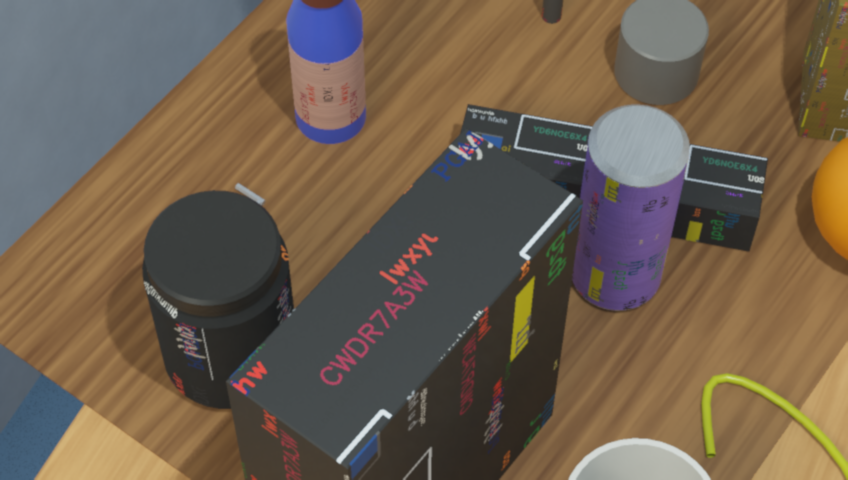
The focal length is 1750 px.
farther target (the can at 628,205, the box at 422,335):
The can.
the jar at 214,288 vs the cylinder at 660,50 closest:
The jar.
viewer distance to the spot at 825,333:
1006 mm.
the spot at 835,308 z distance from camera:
1015 mm.
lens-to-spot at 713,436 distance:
970 mm.
